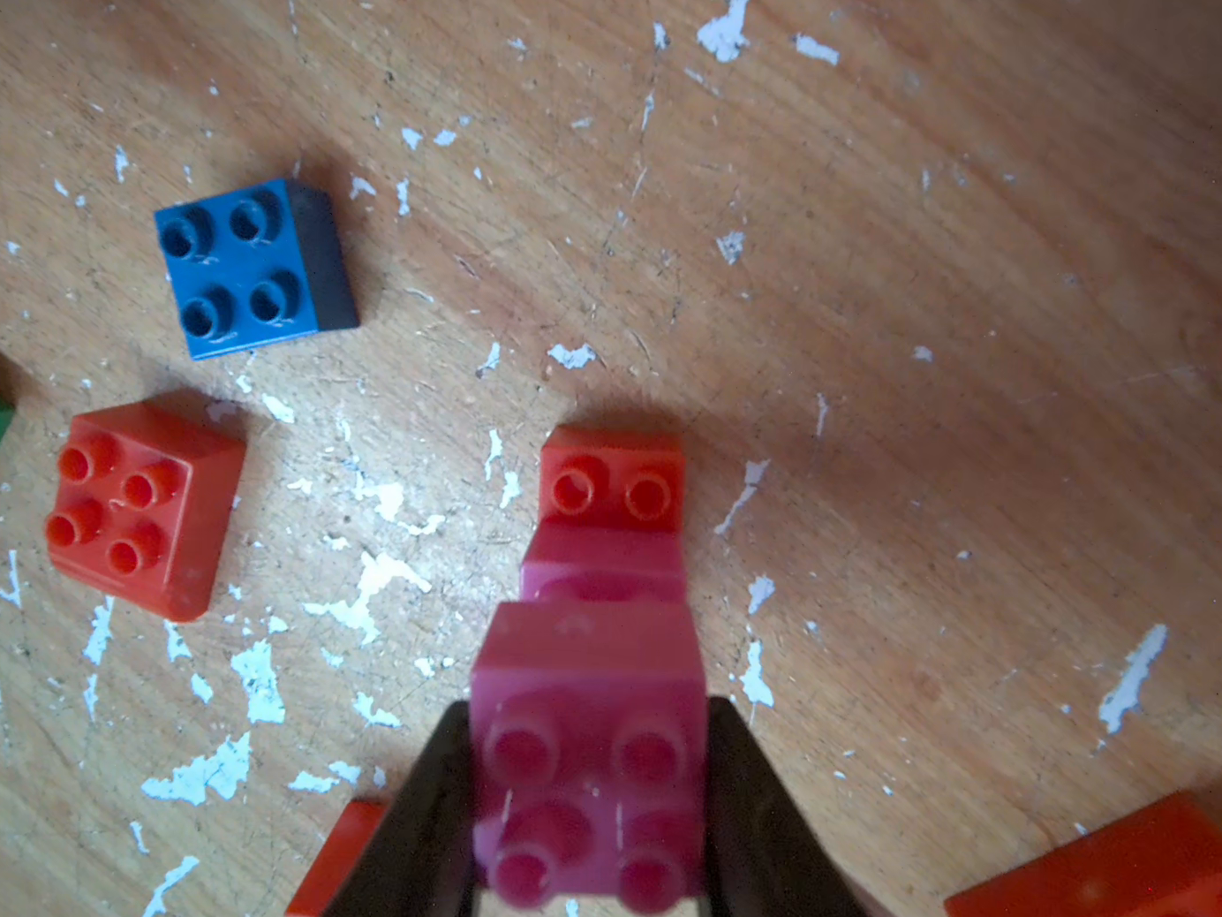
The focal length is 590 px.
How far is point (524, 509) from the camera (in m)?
0.15
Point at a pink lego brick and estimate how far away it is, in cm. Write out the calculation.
Location: (587, 673)
Opposite edges: (474, 754), (703, 758)
Apparent size = sqrt((703 - 474)^2 + (758 - 754)^2) = 229 px
Actual size ≈ 2.7 cm
Distance = focal length * actual size / apparent size = 590 * 2.7 / 229 = 7.0 cm
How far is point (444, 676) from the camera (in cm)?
16.1
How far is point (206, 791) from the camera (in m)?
0.17
